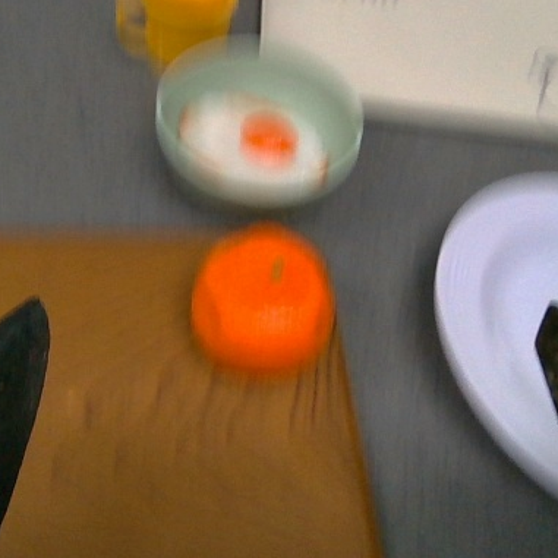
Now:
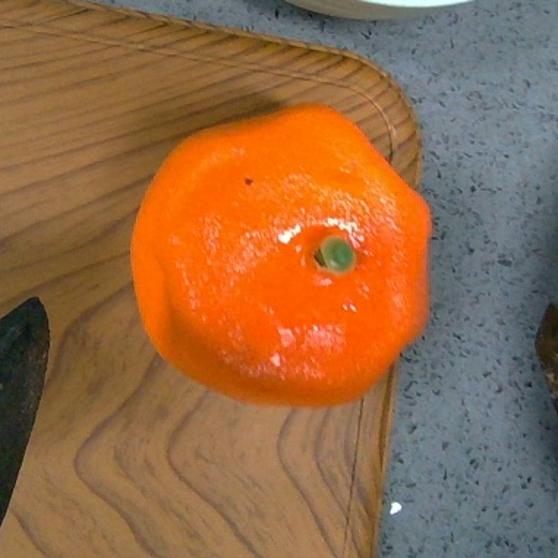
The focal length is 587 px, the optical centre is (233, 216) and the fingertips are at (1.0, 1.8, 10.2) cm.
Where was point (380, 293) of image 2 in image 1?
[302, 286]
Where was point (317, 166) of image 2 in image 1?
[263, 241]
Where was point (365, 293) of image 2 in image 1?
[295, 286]
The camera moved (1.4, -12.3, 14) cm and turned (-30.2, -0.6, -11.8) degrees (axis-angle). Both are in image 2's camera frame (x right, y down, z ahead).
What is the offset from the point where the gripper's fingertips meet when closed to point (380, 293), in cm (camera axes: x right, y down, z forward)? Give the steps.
Same point in image 1: (302, 286)
Lens distortion: small
Without the rotation = (302, 286) rotated by (30.2, 0.6, 11.8) degrees = (331, -20)
Parallax in y = -20 − 293 = -313 px
Pixels from centre = -20 − 216 = -236 px
Depth = (focal length × move down − pixels from centre × move ahead) / parallax = (587 × (-12.3) − (-236) × 14) / (-313) = (-7220.1 − (-3304)) / (-313) = -3916.1 / (-313) = 12.5 cm
Right of the camera = (x − centre x) × depth / focal length = (380 − 233) × 12.5 / 587 = 3.1 cm
Down from the camera = (y − centre y) × depth / focal length = (293 − 216) × 12.5 / 587 = 1.6 cm
From the fingertips = (right, down, depth) − fingertips = (3.1, 1.6, 12.5) − (1.0, 1.8, 10.2) = (2.1, -0.2, 2.3) cm
Would closing now pinch that exact spot? no
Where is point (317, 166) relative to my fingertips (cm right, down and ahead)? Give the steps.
Same point in image 1: (263, 241)
Lens distortion: small
Without the rotation = (263, 241) rotated by (30.2, 0.6, 11.8) degrees = (302, -83)
Parallax in y = -83 − 166 = -249 px
Pixels from centre = -83 − 216 = -299 px
Depth = (focal length × move down − pixels from centre × move ahead) / parallax = (587 × (-12.3) − (-299) × 14) / (-249) = (-7220.1 − (-4186)) / (-249) = -3034.1 / (-249) = 12.2 cm
Right of the camera = (x − centre x) × depth / focal length = (317 − 233) × 12.2 / 587 = 1.7 cm
Down from the camera = (y − centre y) × depth / focal length = (166 − 216) × 12.2 / 587 = -1.0 cm
From the fingertips = (right, down, depth) − fingertips = (1.7, -1.0, 12.2) − (1.0, 1.8, 10.2) = (0.7, -2.8, 2.0) cm
Would closing now pinch that exact spot? no
